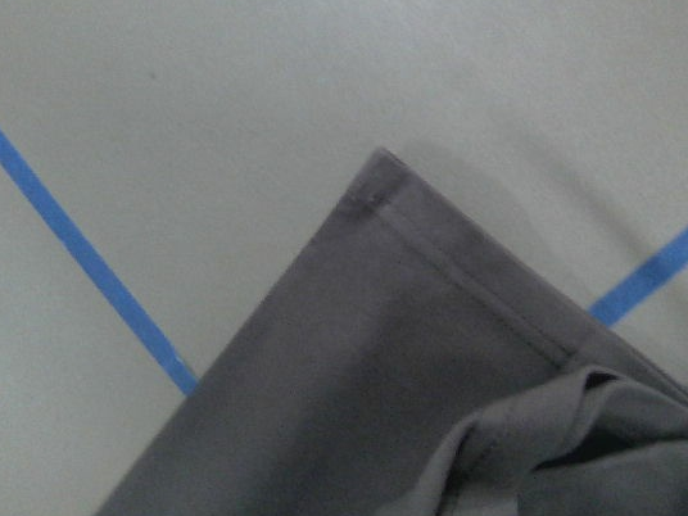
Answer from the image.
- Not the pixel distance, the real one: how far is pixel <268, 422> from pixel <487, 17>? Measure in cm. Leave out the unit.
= 17.7
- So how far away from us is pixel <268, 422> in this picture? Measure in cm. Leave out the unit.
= 23.7
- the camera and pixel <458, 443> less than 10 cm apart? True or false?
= False
